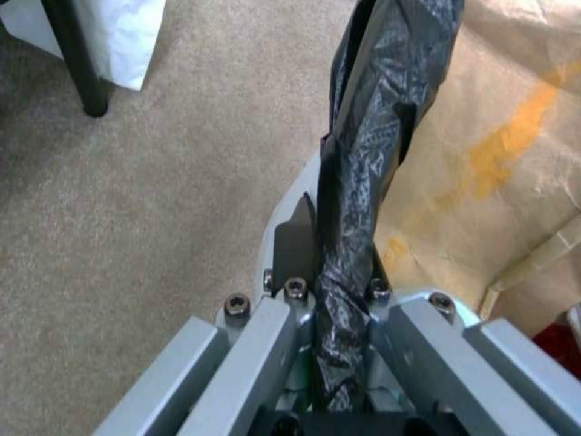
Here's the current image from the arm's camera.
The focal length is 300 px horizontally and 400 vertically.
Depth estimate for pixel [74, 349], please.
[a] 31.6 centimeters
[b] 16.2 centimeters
[a]
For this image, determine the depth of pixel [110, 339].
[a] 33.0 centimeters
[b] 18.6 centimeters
[a]
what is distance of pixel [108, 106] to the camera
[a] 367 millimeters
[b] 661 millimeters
[a]
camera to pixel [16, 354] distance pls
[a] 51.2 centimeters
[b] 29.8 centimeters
[b]
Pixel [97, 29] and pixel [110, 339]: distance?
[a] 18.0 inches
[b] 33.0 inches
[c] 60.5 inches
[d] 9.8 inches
[d]
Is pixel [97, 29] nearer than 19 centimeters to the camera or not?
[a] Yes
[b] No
[b]
